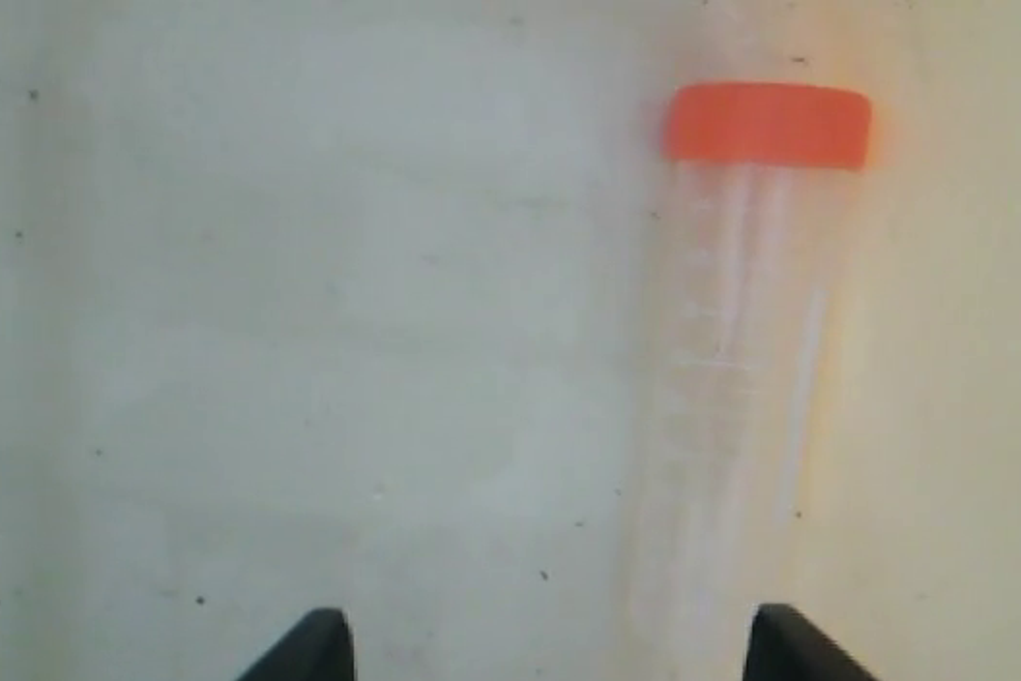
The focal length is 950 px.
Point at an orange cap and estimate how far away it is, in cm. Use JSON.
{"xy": [724, 124], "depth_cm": 16.3}
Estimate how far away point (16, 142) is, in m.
0.148
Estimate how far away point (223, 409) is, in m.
0.166
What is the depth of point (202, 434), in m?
0.166
